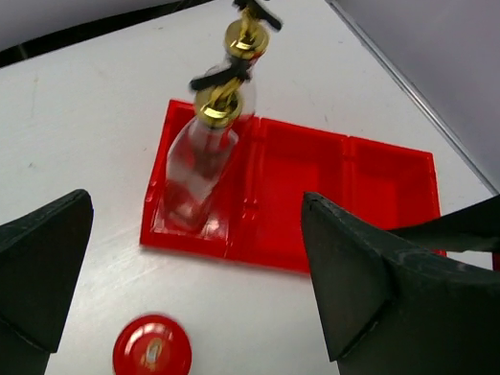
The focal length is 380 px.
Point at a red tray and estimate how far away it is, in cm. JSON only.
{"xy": [388, 183], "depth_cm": 55.8}
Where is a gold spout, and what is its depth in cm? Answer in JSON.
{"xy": [218, 107], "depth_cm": 26.3}
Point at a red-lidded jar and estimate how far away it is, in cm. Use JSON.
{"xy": [153, 349], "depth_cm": 31.0}
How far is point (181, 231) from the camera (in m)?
0.465
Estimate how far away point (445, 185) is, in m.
0.577
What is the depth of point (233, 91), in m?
0.254
